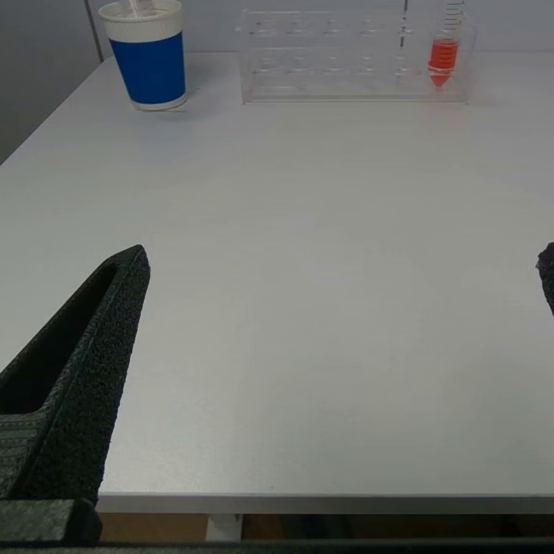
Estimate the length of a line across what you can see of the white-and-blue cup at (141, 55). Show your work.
Real size: about 6.4 cm
Opposite edges: (116, 57), (182, 53)
Size in pixels = sqrt((182 - 116)^2 + (57 - 53)^2) = 66 px
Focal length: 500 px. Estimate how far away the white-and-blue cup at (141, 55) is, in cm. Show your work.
Depth = focal length * real size / size in pixels = 500 * 6.4 / 66 = 48.5 cm
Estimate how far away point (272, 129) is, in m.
0.479
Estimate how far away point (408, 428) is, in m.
0.232
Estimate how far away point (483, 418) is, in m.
0.235
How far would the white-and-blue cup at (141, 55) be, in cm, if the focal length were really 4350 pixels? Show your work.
Depth = focal length * real size / size in pixels = 4350 * 6.4 / 66 = 421.8 cm
